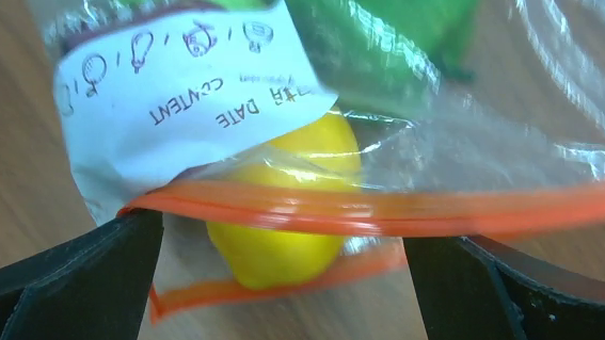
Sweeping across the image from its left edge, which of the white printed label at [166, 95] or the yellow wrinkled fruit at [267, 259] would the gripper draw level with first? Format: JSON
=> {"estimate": "the white printed label"}
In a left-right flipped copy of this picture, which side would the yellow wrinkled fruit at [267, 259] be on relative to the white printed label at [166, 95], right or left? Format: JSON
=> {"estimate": "left"}
